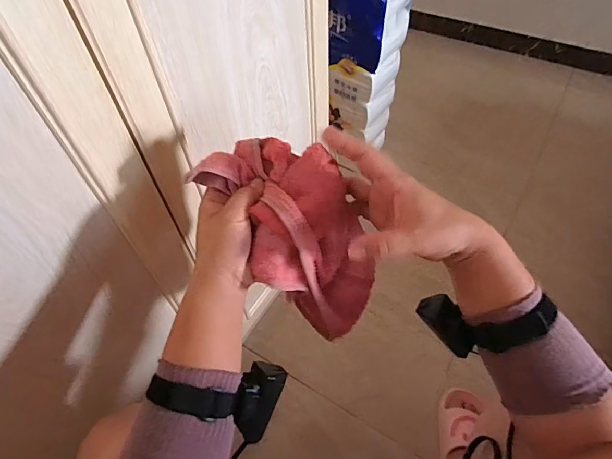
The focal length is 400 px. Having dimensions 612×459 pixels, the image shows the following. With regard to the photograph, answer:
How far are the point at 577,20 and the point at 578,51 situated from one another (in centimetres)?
11.6

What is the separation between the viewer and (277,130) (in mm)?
651

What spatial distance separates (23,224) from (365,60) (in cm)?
83.2

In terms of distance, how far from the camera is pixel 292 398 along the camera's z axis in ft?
2.828

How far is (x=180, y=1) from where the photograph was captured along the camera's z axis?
401 millimetres

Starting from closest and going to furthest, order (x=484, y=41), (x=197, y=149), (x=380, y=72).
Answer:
1. (x=197, y=149)
2. (x=380, y=72)
3. (x=484, y=41)

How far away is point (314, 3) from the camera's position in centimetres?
58.3

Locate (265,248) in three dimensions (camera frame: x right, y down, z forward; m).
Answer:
(-0.038, 0.017, 0.378)

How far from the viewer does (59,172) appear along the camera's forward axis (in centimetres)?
36.6

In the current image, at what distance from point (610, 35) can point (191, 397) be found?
1754 mm

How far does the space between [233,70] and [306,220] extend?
25.7 cm

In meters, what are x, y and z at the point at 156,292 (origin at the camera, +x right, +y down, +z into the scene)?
(-0.206, 0.087, 0.554)

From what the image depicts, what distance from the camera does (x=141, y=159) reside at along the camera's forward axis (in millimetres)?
437

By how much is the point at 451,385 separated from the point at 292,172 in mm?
661

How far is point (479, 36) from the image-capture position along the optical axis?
1.649m

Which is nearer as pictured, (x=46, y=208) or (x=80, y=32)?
(x=80, y=32)

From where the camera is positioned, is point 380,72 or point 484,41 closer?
point 380,72

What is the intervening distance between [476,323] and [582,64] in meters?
1.586

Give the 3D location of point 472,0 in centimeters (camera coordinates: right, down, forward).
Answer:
(65.1, -89.6, 157.4)

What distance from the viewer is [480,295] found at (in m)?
0.357

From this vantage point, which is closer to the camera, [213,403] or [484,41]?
[213,403]

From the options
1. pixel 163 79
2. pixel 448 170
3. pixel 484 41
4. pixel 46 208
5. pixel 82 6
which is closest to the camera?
pixel 82 6

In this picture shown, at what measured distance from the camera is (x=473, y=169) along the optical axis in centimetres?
124.0
